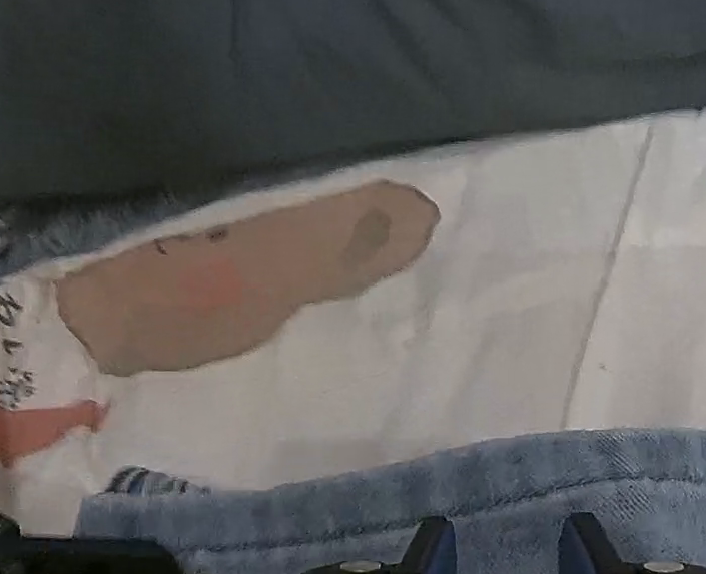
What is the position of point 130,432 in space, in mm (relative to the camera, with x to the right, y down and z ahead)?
(-92, 56, 291)

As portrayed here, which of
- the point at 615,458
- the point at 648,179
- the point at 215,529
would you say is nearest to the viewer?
the point at 615,458

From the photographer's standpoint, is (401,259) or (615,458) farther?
(401,259)

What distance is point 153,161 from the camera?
40.9cm

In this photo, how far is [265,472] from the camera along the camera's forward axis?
0.847ft

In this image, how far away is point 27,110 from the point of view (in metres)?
0.392

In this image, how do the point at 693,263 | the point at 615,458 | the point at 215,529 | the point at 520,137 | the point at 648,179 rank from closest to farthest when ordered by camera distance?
1. the point at 615,458
2. the point at 215,529
3. the point at 693,263
4. the point at 648,179
5. the point at 520,137

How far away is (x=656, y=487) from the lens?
0.131 meters

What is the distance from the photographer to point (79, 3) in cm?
35.6

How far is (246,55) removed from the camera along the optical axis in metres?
0.357

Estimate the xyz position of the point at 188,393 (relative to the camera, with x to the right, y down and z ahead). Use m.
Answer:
(-0.068, 0.041, 0.298)

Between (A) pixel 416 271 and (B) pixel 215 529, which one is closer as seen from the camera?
(B) pixel 215 529

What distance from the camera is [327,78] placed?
359 mm

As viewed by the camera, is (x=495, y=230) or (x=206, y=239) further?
(x=206, y=239)

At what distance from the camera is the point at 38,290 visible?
0.382m

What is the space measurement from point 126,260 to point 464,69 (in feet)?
0.636

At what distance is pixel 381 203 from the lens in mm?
352

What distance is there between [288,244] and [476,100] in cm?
11.2

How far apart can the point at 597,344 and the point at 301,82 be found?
0.655 feet

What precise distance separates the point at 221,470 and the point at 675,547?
0.179 metres

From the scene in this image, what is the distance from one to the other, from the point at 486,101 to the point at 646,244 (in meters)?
0.117

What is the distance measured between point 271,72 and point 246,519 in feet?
0.832

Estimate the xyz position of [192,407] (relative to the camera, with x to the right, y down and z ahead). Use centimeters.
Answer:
(-6.5, 4.6, 29.2)
